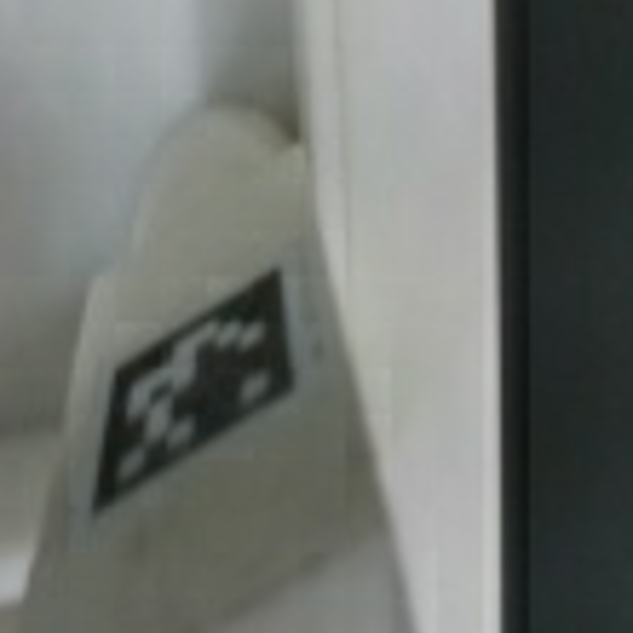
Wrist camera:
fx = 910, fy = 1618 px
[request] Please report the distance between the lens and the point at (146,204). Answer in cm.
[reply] 14.9
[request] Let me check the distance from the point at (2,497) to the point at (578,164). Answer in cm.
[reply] 10.2
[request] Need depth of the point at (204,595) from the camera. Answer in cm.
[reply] 7.4
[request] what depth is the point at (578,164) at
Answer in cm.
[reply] 16.1
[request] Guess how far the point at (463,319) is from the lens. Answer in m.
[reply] 0.132
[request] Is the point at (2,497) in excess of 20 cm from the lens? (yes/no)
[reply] No
